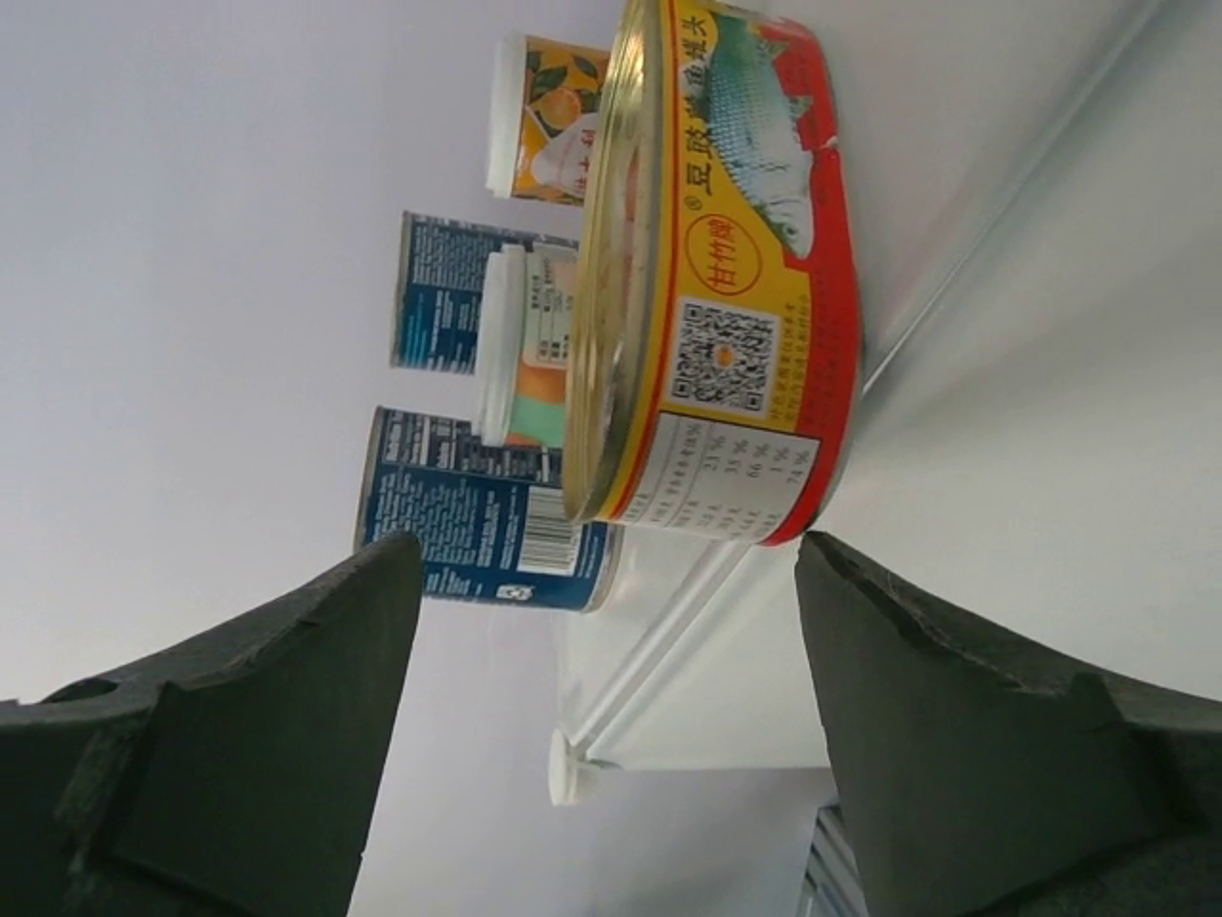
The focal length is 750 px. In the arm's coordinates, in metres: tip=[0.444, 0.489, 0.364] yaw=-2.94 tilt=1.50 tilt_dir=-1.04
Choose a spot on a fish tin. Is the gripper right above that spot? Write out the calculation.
Fish tin: pixel (749, 268)
Where the gripper would land: (702, 547)
Offset right in the image ≈ 0.043 m
Offset up in the image ≈ 0.038 m
Image right, in the arm's axes = (cos(yaw), sin(yaw)) = (cos(-2.94), sin(-2.94)) = (-0.980, -0.200)
Image up, in the arm's axes = (-sin(yaw), cos(yaw)) = (0.200, -0.980)
Move = offset right × image right + offset up × image up = 0.043 × (-0.980, -0.200) + 0.038 × (0.200, -0.980) = (-0.035, -0.046) m
Target = tip + move = (0.444, 0.489) + (-0.035, -0.046) = (0.409, 0.443) m
Length of the move = √((-0.035)² + (-0.046)²) = 0.058 m
Lined up (within 0.02 m)? 0.058 ≥ 0.02, so no
